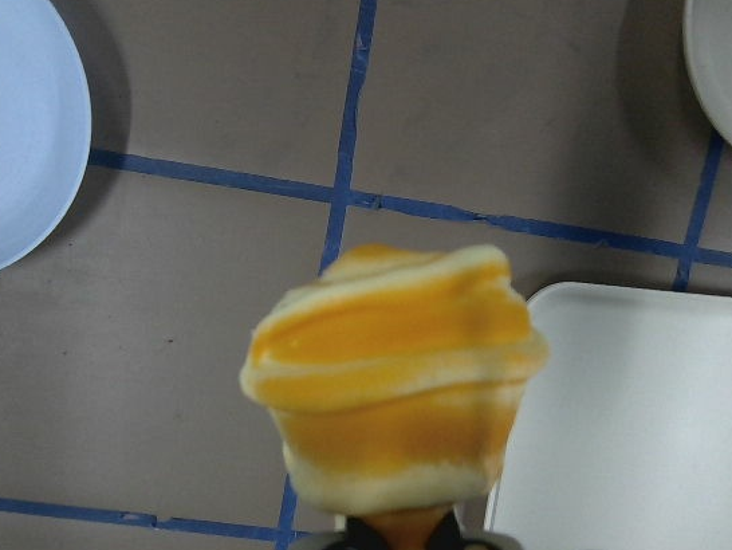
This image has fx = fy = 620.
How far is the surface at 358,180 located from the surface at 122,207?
14.7 centimeters
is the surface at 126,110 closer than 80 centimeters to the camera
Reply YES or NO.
YES
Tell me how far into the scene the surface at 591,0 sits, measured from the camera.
38.7 centimeters
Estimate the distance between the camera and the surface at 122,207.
38.2 centimeters
